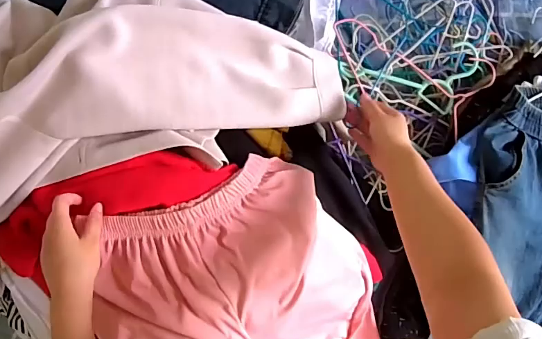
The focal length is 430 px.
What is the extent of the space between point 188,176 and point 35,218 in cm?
23.0

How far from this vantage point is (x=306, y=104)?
0.60 meters

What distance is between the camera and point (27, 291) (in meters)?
0.57

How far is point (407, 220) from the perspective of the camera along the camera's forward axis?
18.07 inches

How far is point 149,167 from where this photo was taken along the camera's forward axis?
51.5 cm

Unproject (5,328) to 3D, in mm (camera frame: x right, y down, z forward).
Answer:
(-599, 354, 778)

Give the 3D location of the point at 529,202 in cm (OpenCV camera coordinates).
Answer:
(46.9, 5.6, 67.0)

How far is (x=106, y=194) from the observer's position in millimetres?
506

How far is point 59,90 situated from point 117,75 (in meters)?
0.08

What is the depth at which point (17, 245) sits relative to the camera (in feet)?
1.76

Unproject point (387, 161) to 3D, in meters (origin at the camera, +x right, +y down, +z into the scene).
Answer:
(0.148, -0.010, 0.527)

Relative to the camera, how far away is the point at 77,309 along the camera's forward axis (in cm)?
41.3

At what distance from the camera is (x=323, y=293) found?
0.63m

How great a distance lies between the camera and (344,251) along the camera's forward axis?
2.092 feet
